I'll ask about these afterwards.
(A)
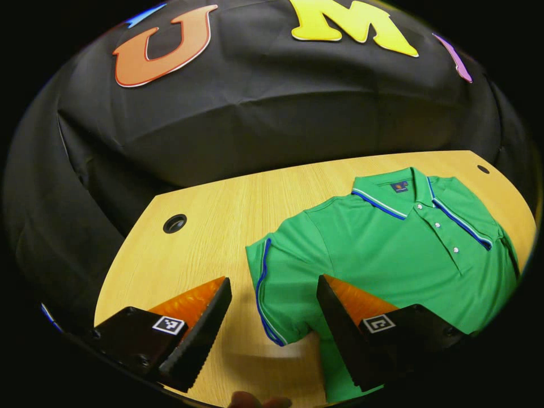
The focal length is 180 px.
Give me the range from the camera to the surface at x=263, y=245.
21.0 centimeters
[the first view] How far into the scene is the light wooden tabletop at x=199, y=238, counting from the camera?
25.2 centimeters
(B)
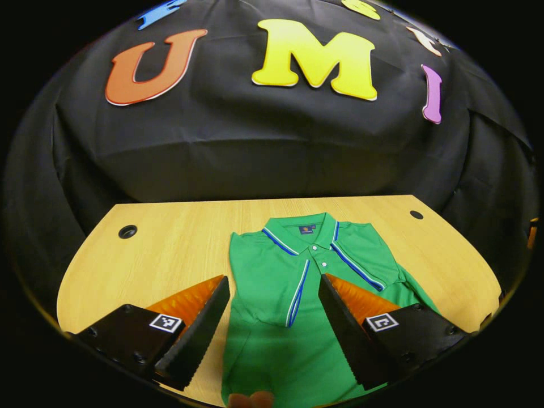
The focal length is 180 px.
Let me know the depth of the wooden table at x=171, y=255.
28.6 centimeters
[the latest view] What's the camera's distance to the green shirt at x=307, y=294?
22.6 centimeters
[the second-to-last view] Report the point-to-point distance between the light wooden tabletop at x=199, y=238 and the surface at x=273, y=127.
27.1 centimeters
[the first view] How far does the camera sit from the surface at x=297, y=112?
31.5 centimeters
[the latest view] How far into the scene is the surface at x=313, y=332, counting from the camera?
16.9 centimeters
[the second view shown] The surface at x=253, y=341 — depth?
15.4 centimeters
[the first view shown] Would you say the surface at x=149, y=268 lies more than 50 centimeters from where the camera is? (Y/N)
N
